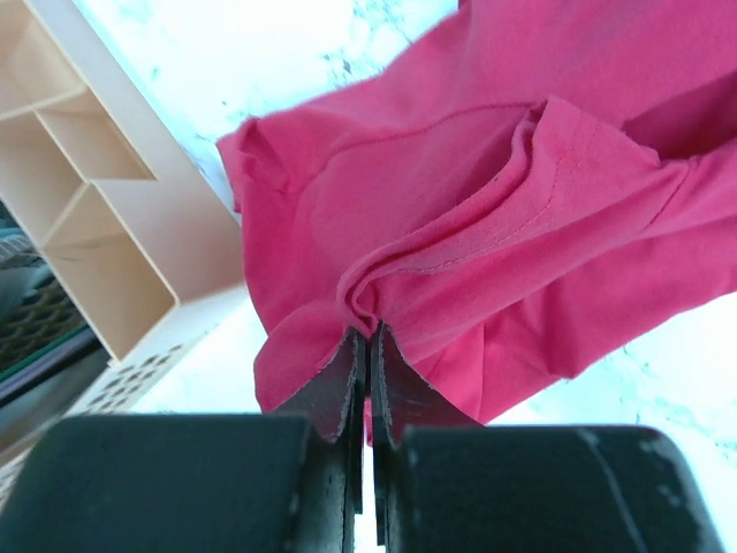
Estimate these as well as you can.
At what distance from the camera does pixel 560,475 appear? The distance between the lens and pixel 560,475 is 1.2 inches.
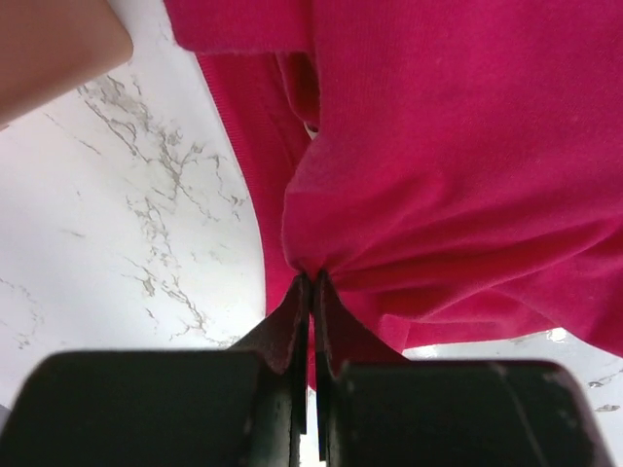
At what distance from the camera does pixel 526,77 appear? The distance between the lens and pixel 526,77 is 3.8 inches.
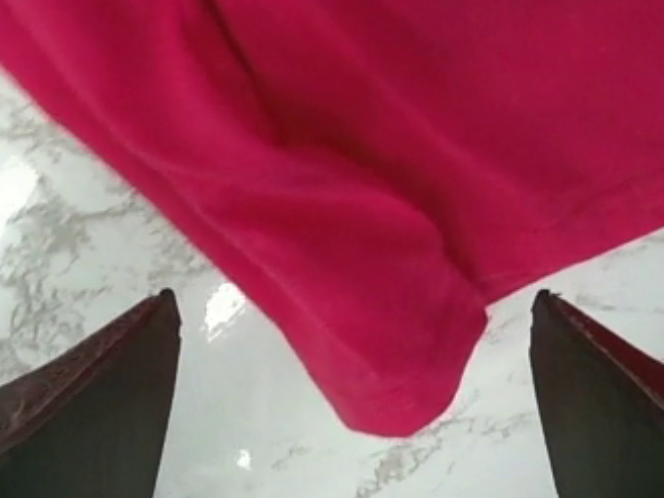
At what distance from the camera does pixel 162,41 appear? The distance between the lens and pixel 162,41 is 7.4 inches.
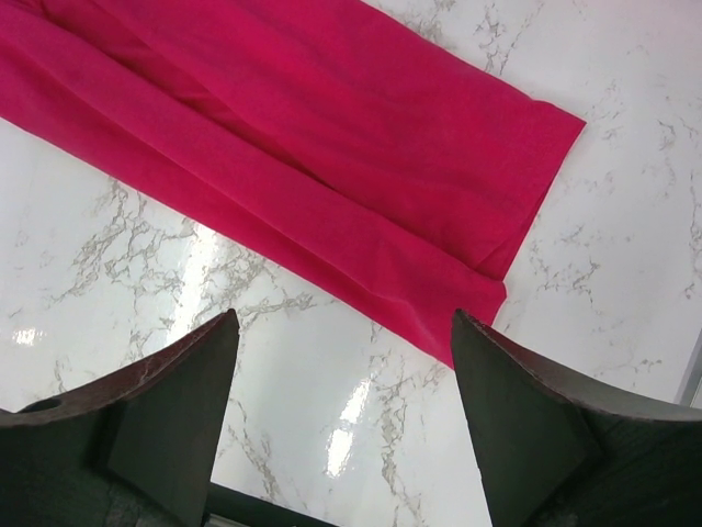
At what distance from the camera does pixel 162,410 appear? The distance between the lens and pixel 162,410 is 3.5 inches.
